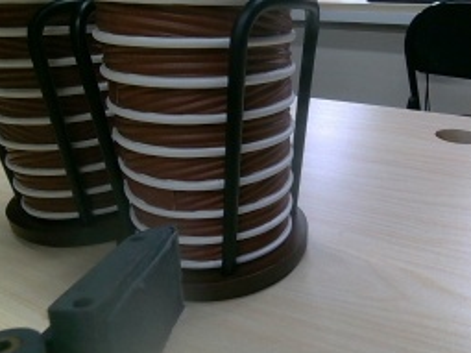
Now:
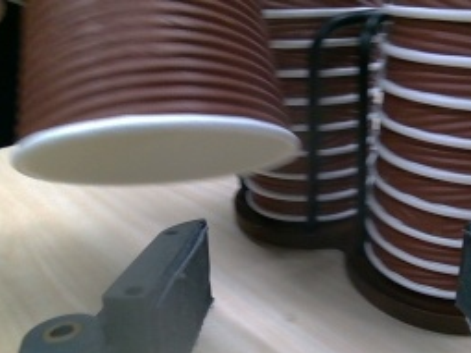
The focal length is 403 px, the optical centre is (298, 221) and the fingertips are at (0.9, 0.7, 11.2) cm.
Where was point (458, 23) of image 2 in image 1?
[139, 5]
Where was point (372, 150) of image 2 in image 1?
[112, 137]
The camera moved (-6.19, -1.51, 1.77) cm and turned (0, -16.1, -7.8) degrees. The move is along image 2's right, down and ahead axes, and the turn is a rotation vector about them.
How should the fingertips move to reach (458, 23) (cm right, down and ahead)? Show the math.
In image 1: (139, 5)
Lens distortion: small
Without the rotation = (139, 5) rotated by (0, 16.1, 7.8) degrees = (288, 6)
Parallax in x = 288 - 458 = -170 px
Pixels from centre = 288 - 298 = -10 px
Depth = (focal length · move right - pixels from centre · move ahead) / parallax = (403 · (-6.19) - (-10) · 1.77) / (-170) = (-2494.57 - (-17.7)) / (-170) = -2476.87 / (-170) = 14.6 cm
Right of the camera = (x - centre x) · depth / focal length = (458 - 298) · 14.6 / 403 = 5.8 cm
Down from the camera = (y - centre y) · depth / focal length = (23 - 221) · 14.6 / 403 = -7.2 cm
From the fingertips = (right, down, depth) - fingertips = (5.8, -7.2, 14.6) - (0.9, 0.7, 11.2) = (4.9, -7.9, 3.4) cm
Would the fingertips close on that exact spot? no
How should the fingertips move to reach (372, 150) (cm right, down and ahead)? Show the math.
In image 1: (112, 137)
Lens distortion: small
Without the rotation = (112, 137) rotated by (0, 16.1, 7.8) degrees = (248, 128)
Parallax in x = 248 - 372 = -124 px
Pixels from centre = 248 - 298 = -50 px
Depth = (focal length · move right - pixels from centre · move ahead) / parallax = (403 · (-6.19) - (-50) · 1.77) / (-124) = (-2494.57 - (-88.5)) / (-124) = -2406.07 / (-124) = 19.4 cm
Right of the camera = (x - centre x) · depth / focal length = (372 - 298) · 19.4 / 403 = 3.6 cm
Down from the camera = (y - centre y) · depth / focal length = (150 - 221) · 19.4 / 403 = -3.4 cm
From the fingertips = (right, down, depth) - fingertips = (3.6, -3.4, 19.4) - (0.9, 0.7, 11.2) = (2.7, -4.1, 8.2) cm
Would the fingertips close on that exact spot? no
